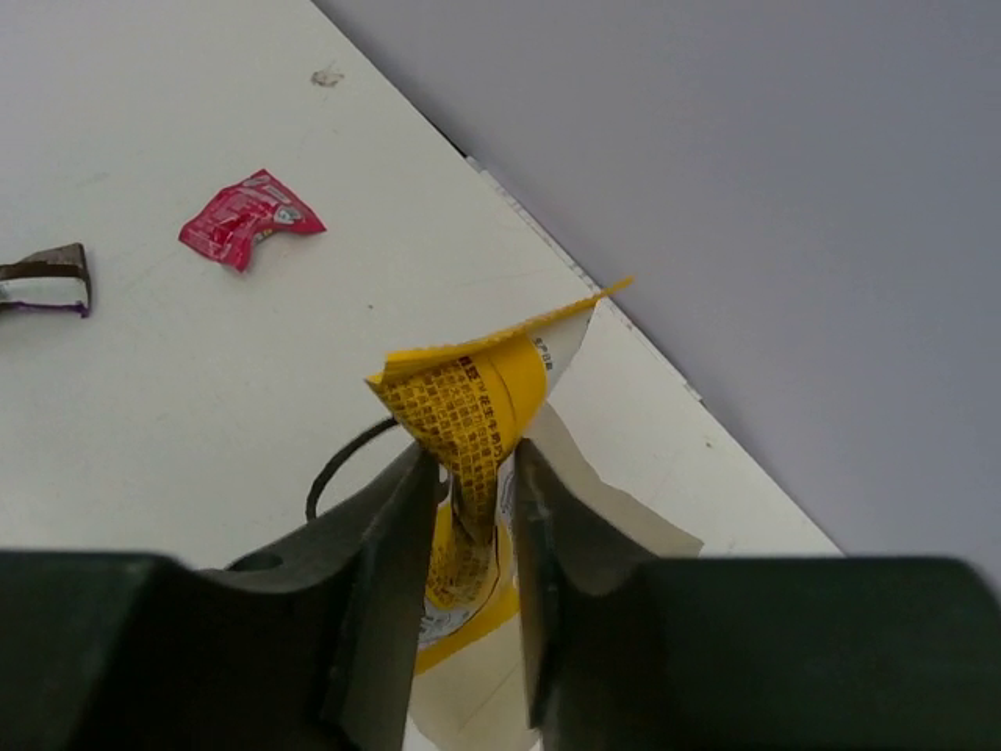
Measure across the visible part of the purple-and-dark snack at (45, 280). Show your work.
Actual span ≈ 4.6 cm
Edge pixels: (45, 251), (45, 309)
Span in pixels = 309 - 251 = 58 px
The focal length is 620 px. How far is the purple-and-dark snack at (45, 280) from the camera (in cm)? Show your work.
Distance from the camera = focal length * actual span / span in pixels = 620 * 4.6 / 58 = 49.2 cm
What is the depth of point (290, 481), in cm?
45.3
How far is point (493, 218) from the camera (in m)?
0.572
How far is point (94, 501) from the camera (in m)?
0.429
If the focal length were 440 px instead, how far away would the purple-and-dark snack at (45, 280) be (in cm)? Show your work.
Distance from the camera = focal length * actual span / span in pixels = 440 * 4.6 / 58 = 34.9 cm
